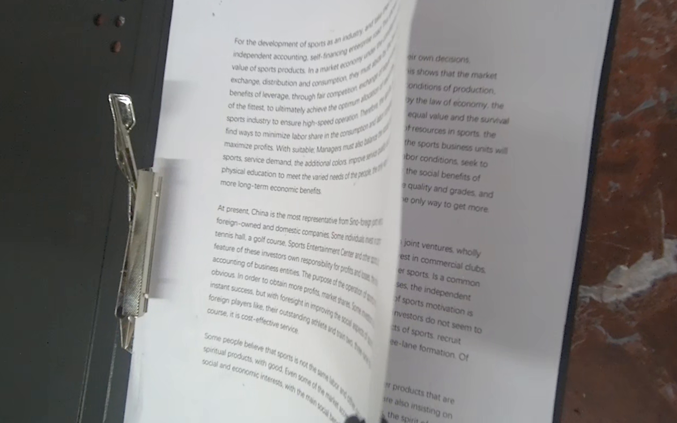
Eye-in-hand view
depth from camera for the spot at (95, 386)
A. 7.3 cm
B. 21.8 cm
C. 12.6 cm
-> B
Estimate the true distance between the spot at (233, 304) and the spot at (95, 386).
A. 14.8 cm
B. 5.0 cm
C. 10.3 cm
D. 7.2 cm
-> C
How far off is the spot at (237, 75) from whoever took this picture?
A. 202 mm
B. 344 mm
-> A
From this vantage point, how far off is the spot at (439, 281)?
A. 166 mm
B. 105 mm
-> A
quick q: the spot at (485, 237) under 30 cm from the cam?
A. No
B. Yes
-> B
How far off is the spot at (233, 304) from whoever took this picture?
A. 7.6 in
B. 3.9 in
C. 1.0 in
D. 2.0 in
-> A
